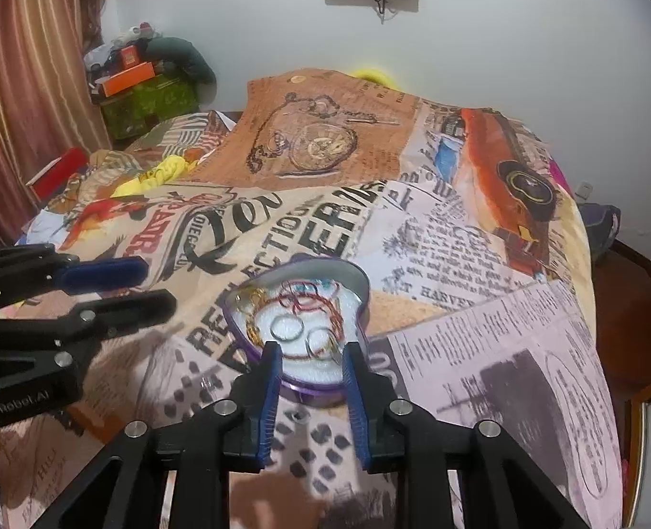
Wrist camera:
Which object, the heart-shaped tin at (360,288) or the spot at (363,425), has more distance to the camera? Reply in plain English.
Comparing the heart-shaped tin at (360,288) with the spot at (363,425), the object at greater depth is the heart-shaped tin at (360,288).
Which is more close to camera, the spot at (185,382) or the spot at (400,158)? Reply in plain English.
From the camera's viewpoint, the closer of the spot at (185,382) and the spot at (400,158) is the spot at (185,382).
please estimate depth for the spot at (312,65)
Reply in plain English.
The spot at (312,65) has a depth from the camera of 47.2 in.
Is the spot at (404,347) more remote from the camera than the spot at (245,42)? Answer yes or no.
no
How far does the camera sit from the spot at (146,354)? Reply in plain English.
The spot at (146,354) is at a depth of 6.8 in.
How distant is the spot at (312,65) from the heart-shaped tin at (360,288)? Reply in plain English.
From the heart-shaped tin at (360,288) to the spot at (312,65) it is 55.4 in.
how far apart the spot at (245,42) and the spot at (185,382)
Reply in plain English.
Straight-line distance, the spot at (245,42) to the spot at (185,382): 64.0 in.
